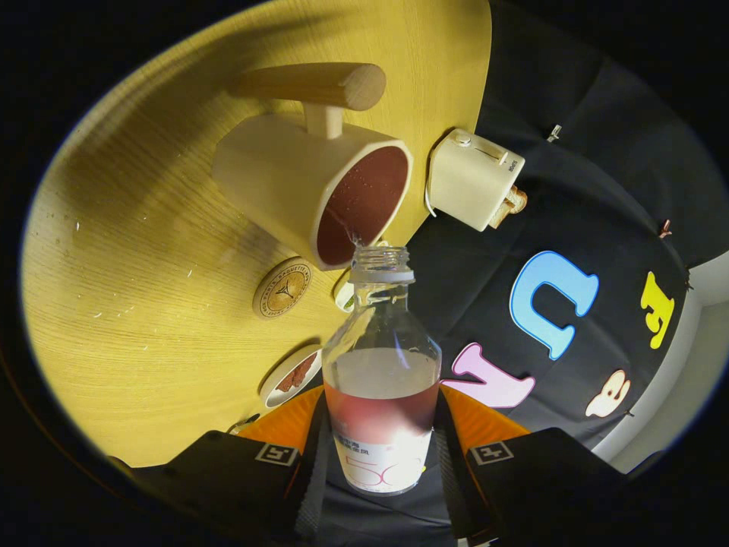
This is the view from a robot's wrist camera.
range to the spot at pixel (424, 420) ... 9.8 cm
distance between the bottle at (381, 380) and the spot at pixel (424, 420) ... 3.8 cm
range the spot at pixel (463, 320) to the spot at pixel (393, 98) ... 61.3 cm
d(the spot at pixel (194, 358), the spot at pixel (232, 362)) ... 7.3 cm
